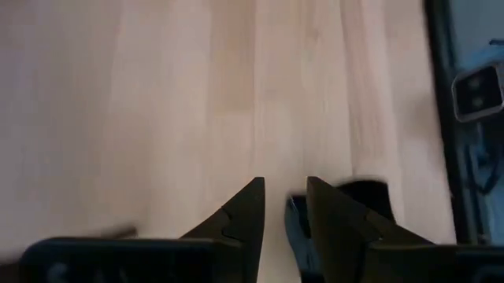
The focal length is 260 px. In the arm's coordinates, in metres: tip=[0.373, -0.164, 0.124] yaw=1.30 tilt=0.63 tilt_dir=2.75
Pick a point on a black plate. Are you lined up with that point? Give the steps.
Black plate: at (368, 195)
Going straight down, the gripper lands at: (254, 202)
Gap right in the picture ≈ 0.106 m
Gap up in the picture ≈ 0.006 m
Picture right, in the arm's axes = (cos(yaw), sin(yaw)) = (cos(1.30), sin(1.30)) = (0.267, 0.964)
Picture up, in the arm's axes = (-sin(yaw), cos(yaw)) = (-0.964, 0.267)
Move = gap right × picture right + gap up × picture up = 0.106 × (0.267, 0.964) + 0.006 × (-0.964, 0.267) = (0.023, 0.104) m
Goal = tip + move = (0.373, -0.164) + (0.023, 0.104) = (0.396, -0.060) m
Length of the move = √(0.023² + 0.104²) = 0.107 m
Lined up (within 0.02 m)? 0.107 ≥ 0.02, so no
